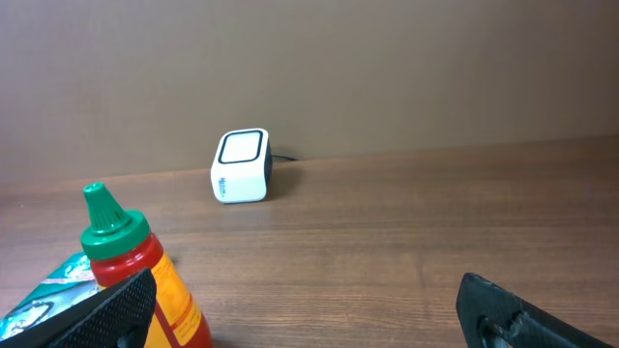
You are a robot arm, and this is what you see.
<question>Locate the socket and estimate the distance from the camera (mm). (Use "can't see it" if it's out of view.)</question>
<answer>can't see it</answer>
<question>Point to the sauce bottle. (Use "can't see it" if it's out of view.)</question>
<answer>(176, 298)</answer>
